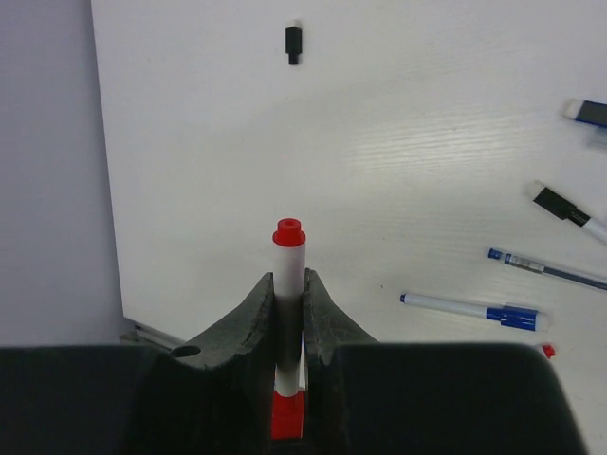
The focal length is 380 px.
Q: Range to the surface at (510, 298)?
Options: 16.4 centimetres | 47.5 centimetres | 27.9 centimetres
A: 27.9 centimetres
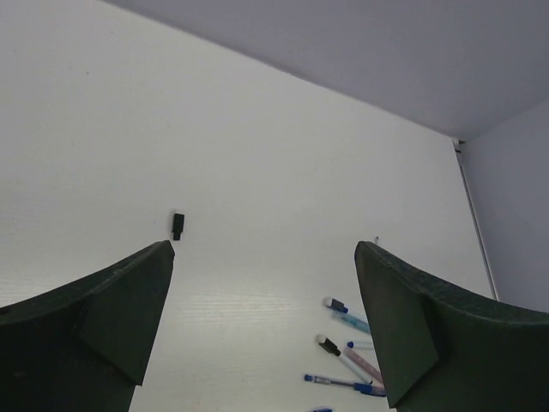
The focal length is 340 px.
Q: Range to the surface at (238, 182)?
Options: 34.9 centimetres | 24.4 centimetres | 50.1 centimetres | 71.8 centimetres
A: 50.1 centimetres
